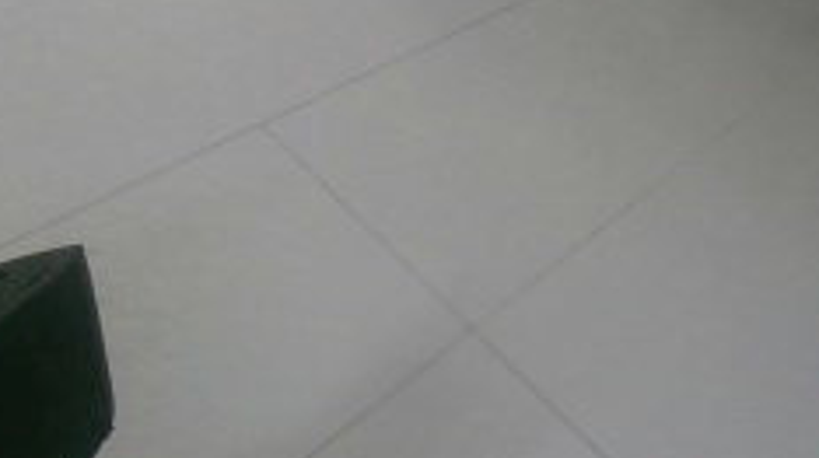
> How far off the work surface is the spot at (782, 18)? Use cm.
Its height is 0.0 centimetres.
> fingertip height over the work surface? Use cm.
The tips are 8.6 centimetres up.
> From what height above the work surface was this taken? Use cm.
The camera is at 17.3 centimetres.
